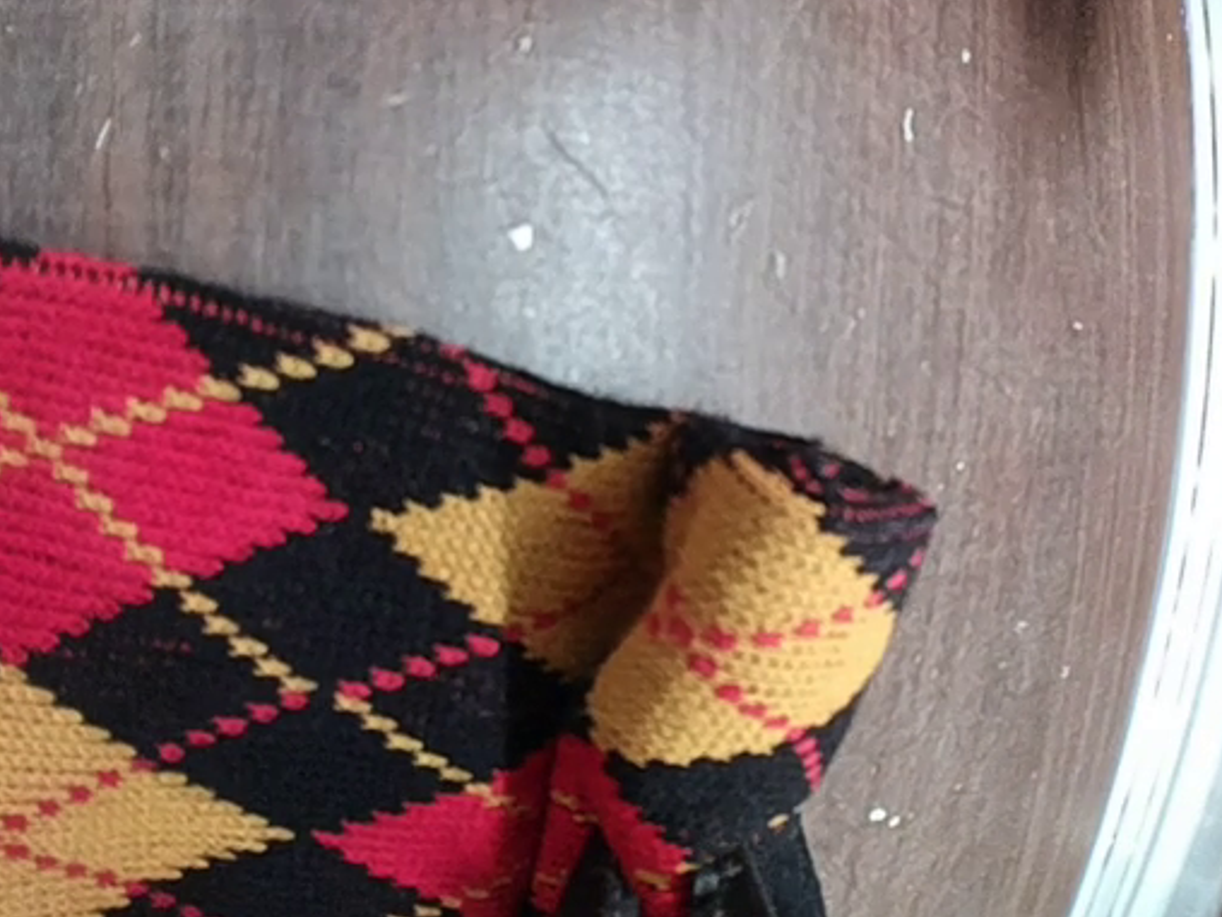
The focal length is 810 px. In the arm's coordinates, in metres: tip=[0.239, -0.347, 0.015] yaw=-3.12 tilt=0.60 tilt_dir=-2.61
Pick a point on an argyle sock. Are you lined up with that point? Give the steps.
Argyle sock: pixel (292, 624)
Where the gripper would land if lowered vertically: (611, 814)
Offset right in the picture: about -0.039 m
Offset up in the picture: about 0.040 m
Picture right, in the arm's axes = (cos(yaw), sin(yaw)) = (cos(-3.12), sin(-3.12)) = (-1.000, -0.022)
Picture up, in the arm's axes = (-sin(yaw), cos(yaw)) = (0.022, -1.000)
Move = offset right * picture right + offset up * picture up = -0.039 * (-1.000, -0.022) + 0.040 * (0.022, -1.000) = (0.040, -0.039) m
Target = tip + move = (0.239, -0.347) + (0.040, -0.039) = (0.279, -0.386) m
Distance to move = sqrt(0.040^2 + (-0.039)^2) = 0.056 m
Lined up (within 0.02 m)? 0.056 >= 0.02, so no
